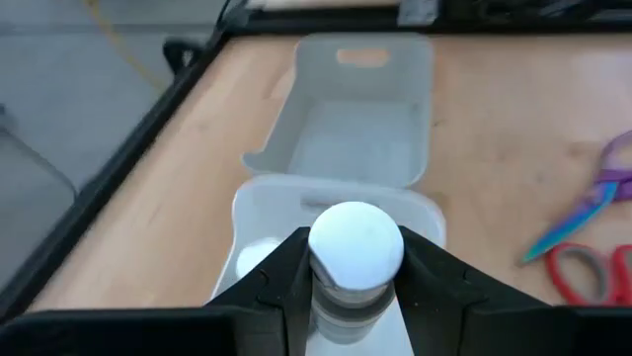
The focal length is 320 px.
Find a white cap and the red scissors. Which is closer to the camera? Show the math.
White cap: at (356, 241), depth ≈ 8.6 cm
Red scissors: at (613, 268), depth ≈ 23.0 cm
Compare the depths: 8.6 < 23.0
Closer: white cap
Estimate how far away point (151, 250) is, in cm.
29.8
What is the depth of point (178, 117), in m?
0.420
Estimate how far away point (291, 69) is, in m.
0.456
